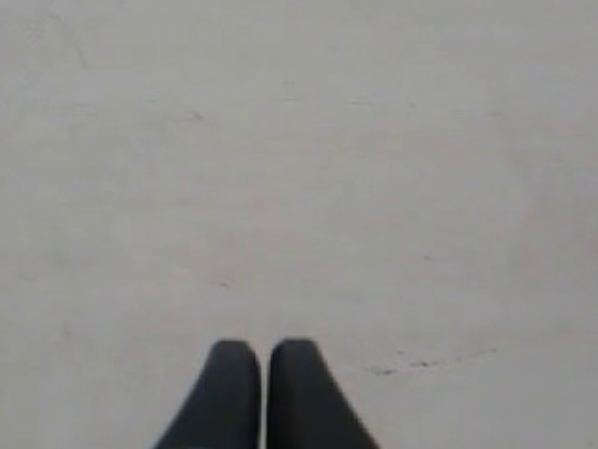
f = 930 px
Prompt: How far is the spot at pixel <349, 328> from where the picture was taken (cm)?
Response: 36.7 centimetres

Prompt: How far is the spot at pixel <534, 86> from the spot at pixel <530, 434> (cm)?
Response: 24.3 centimetres

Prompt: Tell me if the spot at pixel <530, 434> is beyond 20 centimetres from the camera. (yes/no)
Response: Yes

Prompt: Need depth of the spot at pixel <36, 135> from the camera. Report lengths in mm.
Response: 473 millimetres

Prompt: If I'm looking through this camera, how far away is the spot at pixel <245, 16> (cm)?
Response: 58.3 centimetres

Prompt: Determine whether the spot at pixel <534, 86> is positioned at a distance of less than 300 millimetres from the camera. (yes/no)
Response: No

